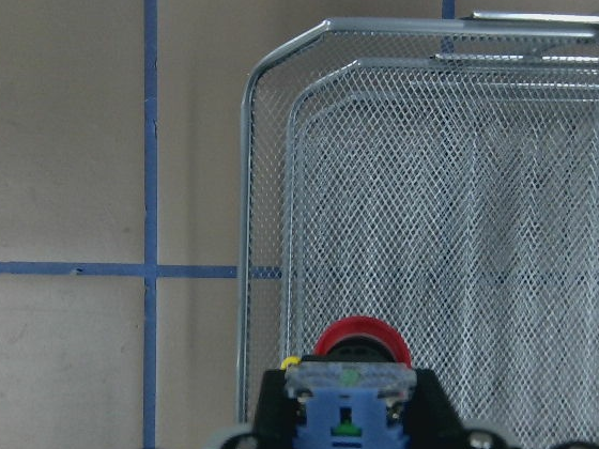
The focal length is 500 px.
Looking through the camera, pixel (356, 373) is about 0.15 m away.
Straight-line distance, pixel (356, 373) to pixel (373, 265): 0.25 m.
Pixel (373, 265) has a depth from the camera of 0.40 m.
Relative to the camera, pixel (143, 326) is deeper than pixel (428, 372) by 0.26 m.
